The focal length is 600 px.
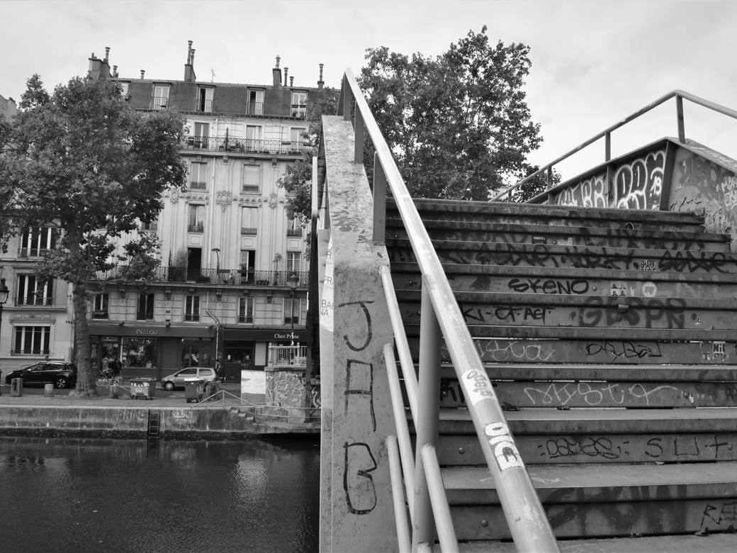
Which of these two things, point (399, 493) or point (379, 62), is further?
point (379, 62)

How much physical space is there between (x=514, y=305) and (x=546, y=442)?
96 centimetres

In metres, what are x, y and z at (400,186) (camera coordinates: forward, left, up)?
(2.54, -0.13, 0.38)

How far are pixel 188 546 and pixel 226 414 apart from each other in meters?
8.86

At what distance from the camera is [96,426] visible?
19.6 m

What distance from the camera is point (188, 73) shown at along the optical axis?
41842 mm

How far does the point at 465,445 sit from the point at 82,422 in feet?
65.3

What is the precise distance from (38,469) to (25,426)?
4053mm

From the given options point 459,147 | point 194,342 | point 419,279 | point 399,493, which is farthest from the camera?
point 194,342

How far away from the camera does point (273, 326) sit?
123 ft

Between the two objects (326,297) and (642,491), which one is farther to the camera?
(326,297)

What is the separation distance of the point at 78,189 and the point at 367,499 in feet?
80.0

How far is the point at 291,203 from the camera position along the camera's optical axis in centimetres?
2526

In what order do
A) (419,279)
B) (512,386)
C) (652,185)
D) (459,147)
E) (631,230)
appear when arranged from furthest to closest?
(459,147)
(652,185)
(631,230)
(419,279)
(512,386)

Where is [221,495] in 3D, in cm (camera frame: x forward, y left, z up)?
(1432, 352, -525)

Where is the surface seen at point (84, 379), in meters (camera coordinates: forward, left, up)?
(24.26, 11.48, -4.17)

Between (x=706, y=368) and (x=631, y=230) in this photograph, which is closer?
(x=706, y=368)

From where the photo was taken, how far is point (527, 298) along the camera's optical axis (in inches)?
134

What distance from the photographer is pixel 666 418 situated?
2720 millimetres

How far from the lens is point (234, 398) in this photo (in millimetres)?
23220

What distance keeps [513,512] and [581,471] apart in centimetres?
153

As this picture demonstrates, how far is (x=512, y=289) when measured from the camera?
12.1 feet

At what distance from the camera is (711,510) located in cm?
238
